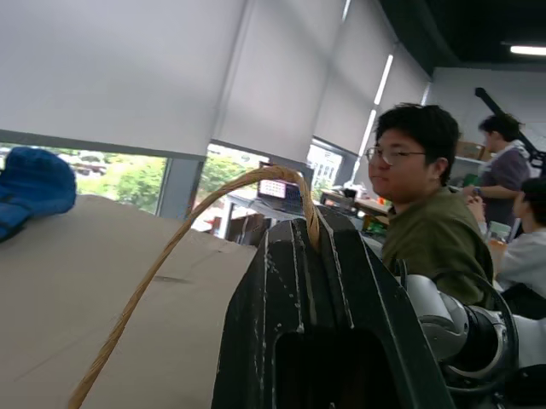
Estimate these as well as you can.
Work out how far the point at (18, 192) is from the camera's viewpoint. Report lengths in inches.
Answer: 21.7 in
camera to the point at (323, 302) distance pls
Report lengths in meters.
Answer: 0.062 m
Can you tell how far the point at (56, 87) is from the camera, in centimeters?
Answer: 84.8 cm
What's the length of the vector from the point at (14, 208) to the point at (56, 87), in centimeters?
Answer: 51.1 cm
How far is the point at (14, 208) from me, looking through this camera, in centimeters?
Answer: 47.9 cm
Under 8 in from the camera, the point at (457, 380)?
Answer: no
